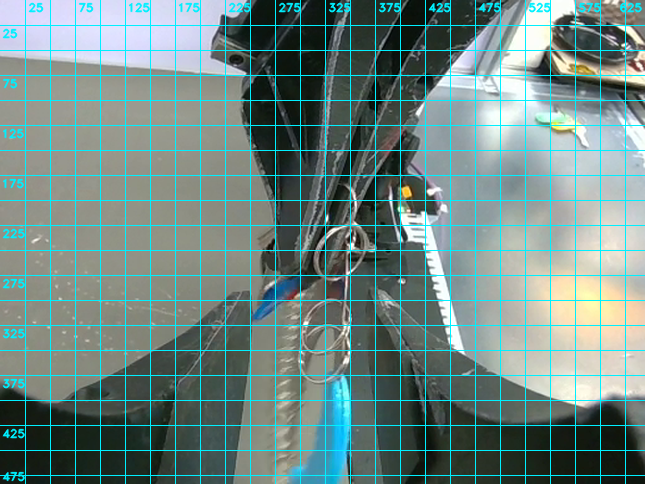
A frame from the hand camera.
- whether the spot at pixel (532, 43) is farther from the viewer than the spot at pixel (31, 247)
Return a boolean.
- true
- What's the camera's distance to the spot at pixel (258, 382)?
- 44.8 cm
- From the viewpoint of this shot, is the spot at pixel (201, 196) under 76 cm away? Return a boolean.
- true
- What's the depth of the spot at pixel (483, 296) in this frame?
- 54.8 cm
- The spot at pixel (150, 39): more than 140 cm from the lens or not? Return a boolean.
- false
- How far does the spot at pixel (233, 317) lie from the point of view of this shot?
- 11.7 cm
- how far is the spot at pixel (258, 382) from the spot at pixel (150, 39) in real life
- 55.5 cm
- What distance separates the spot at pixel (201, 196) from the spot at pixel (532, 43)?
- 63.4 cm
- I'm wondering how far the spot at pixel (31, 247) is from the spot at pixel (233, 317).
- 46.9 cm
